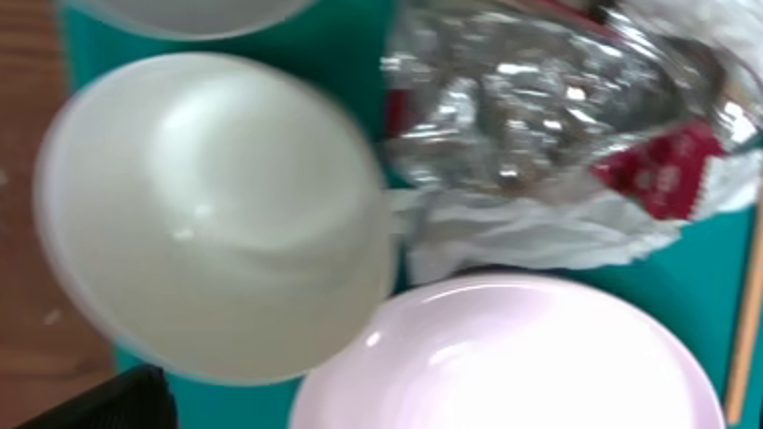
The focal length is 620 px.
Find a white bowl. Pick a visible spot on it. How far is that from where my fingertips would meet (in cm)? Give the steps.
Where the fingertips would meet: at (462, 400), depth ≈ 9.5 cm
White bowl: at (515, 405), depth ≈ 27.5 cm
Ahead = object depth − fingertip depth = 27.5 − 9.5 = 18.0 cm
Right of the fingertips ≈ 2.2 cm
Down from the fingertips ≈ 6.6 cm
Distance = √(ahead² + right² + down²) = √(18.0² + 2.2² + 6.6²) = 19.3 cm
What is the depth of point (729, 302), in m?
0.257
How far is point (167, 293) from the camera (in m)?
0.236
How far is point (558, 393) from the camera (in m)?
0.272
